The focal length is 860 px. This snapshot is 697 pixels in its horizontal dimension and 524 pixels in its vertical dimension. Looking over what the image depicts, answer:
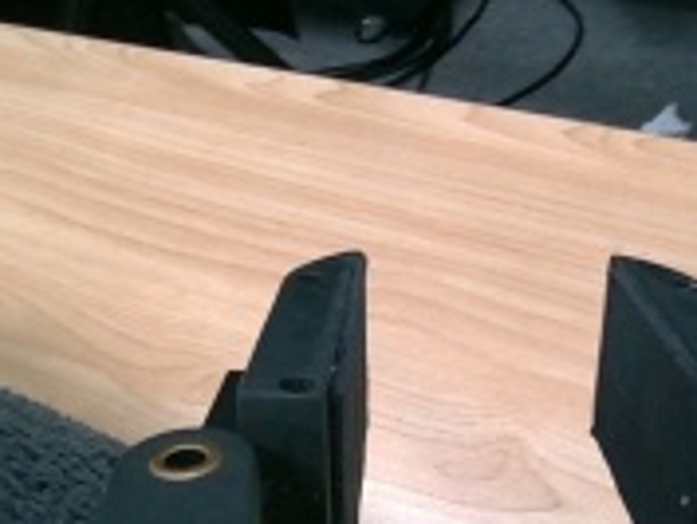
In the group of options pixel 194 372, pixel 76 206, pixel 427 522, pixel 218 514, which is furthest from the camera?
pixel 76 206

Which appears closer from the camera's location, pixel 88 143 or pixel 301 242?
pixel 301 242

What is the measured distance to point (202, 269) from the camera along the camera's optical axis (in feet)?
1.11

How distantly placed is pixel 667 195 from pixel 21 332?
0.25 metres

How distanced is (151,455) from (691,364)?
0.162 feet

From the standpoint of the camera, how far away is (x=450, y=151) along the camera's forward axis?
1.186 feet

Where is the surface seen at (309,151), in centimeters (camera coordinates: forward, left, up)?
(38.0, 1.6, 4.8)

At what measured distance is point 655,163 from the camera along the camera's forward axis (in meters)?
0.33

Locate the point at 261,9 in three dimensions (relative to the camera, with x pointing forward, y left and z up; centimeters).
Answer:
(150.3, 14.4, 43.1)

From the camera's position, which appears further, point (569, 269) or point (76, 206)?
point (76, 206)

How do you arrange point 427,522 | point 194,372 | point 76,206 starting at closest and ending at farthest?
1. point 427,522
2. point 194,372
3. point 76,206

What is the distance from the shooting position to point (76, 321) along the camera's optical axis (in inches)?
12.99

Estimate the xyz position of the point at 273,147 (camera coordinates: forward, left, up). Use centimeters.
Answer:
(38.8, 3.2, 5.1)

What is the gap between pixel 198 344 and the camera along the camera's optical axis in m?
0.31

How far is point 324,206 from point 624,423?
0.26 metres

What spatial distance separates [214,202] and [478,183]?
110mm

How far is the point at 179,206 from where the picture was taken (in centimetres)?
36.9

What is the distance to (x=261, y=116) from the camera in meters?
0.41

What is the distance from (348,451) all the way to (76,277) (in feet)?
0.94

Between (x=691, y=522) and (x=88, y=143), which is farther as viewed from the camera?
(x=88, y=143)

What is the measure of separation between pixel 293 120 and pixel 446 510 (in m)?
0.21

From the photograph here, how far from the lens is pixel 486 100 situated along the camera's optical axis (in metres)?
1.47

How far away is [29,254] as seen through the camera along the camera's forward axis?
0.36m
